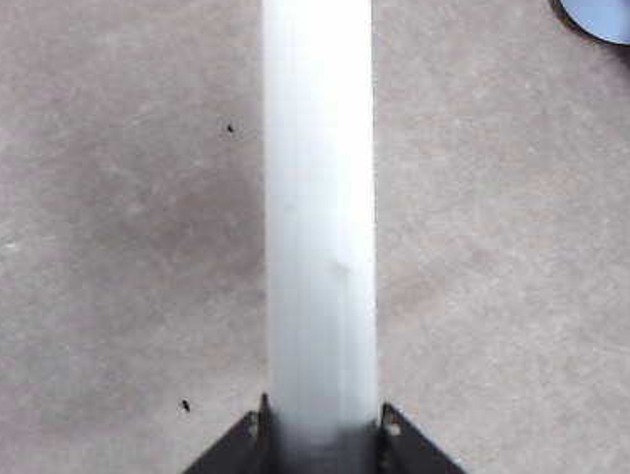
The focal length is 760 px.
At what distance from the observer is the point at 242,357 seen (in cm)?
30.6

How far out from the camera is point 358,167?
11.8cm

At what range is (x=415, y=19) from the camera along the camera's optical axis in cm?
37.1

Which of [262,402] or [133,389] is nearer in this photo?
[262,402]

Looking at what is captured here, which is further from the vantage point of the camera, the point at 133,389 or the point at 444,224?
the point at 444,224

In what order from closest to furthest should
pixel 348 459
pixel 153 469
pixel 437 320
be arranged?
pixel 348 459 < pixel 153 469 < pixel 437 320

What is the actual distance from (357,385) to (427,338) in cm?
20.5

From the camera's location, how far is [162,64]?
34.9 cm

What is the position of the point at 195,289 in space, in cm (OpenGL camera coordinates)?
(-4.9, -2.2, -31.4)

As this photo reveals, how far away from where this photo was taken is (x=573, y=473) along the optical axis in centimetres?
30.3

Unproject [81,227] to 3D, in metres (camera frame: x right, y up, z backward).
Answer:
(-0.097, 0.004, -0.320)

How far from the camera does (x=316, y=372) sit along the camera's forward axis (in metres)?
0.116

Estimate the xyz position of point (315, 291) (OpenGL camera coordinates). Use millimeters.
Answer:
(0, -8, -116)

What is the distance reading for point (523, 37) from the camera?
14.67 inches

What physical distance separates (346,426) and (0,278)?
233mm

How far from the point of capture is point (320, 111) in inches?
4.59

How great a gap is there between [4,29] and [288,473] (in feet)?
0.972

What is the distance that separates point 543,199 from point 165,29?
18.8cm

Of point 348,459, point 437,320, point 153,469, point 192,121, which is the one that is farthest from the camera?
point 192,121

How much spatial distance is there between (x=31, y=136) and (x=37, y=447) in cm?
13.1

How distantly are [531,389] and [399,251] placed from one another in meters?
0.080

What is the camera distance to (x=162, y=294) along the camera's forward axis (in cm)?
31.2
